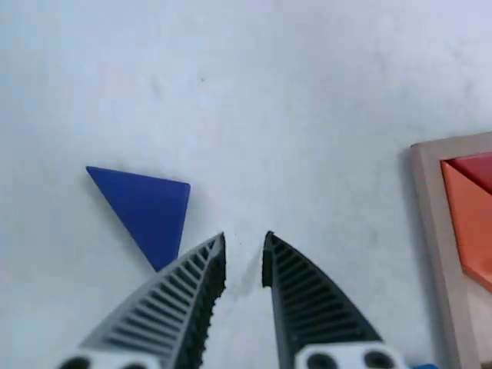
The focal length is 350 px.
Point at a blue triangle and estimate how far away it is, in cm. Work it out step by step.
Position in the image: (149, 204)
Edge pixels: (120, 220), (177, 181)
Span in the image = √((177 − 120)² + (220 − 181)²) = 69 px
True span ≈ 2.9 cm
Distance = focal length × true span / span in the image = 350 × 2.9 / 69 = 14.7 cm
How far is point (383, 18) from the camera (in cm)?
17.0
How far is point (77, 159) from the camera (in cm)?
15.9
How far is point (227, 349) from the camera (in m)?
0.15
